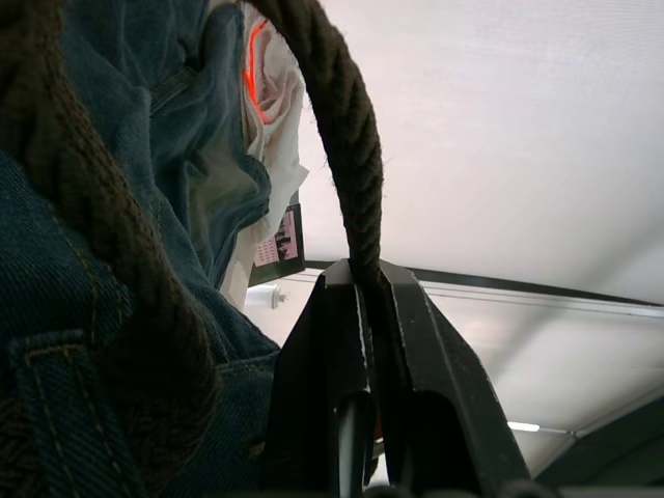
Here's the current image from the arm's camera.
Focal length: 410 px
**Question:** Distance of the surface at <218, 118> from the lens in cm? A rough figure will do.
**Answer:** 34

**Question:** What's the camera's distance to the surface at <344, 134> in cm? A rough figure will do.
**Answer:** 7

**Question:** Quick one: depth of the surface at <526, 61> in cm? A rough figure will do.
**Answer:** 79

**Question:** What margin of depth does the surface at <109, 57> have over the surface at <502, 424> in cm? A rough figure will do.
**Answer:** 13

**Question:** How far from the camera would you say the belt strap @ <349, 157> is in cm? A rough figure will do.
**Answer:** 7

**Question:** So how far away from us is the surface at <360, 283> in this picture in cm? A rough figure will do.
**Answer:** 8

